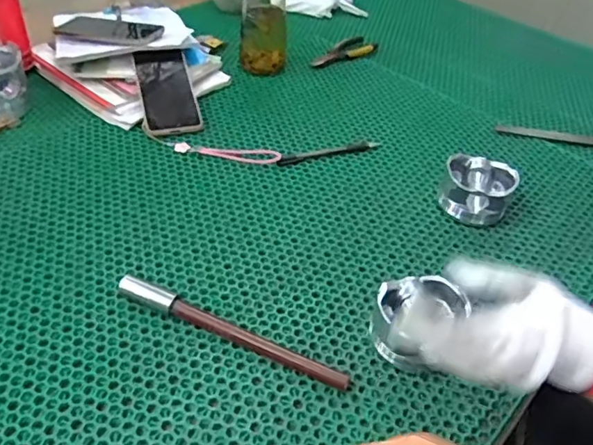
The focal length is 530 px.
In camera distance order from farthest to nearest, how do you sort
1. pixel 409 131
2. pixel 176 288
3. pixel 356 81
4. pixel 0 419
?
pixel 356 81
pixel 409 131
pixel 176 288
pixel 0 419

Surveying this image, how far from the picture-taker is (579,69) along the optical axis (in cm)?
96.4

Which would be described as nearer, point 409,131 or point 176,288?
point 176,288

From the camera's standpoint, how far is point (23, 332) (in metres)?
0.50

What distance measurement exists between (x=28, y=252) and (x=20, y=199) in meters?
0.10

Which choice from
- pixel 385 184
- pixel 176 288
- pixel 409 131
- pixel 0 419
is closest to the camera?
pixel 0 419

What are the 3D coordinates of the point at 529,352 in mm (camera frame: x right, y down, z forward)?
(159, 89, 362)

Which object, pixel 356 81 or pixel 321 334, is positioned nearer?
pixel 321 334

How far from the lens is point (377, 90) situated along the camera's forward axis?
0.89 m

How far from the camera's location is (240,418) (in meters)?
0.46

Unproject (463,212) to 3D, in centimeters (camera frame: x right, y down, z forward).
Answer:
(20.1, -1.2, 63.9)

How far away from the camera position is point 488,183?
26.14 inches

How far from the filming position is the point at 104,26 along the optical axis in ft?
2.86

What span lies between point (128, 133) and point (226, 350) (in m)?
0.38

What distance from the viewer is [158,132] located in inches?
29.18

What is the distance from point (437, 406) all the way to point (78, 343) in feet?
1.10

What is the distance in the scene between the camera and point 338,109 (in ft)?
2.71

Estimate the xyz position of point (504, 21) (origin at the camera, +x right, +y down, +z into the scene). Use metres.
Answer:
(0.423, -0.410, 1.082)

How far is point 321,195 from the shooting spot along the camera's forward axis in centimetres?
67.5

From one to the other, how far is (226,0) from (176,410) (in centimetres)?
84.6

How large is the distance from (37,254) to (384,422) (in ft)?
1.31

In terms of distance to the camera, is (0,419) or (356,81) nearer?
(0,419)

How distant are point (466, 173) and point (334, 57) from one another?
1.259 ft
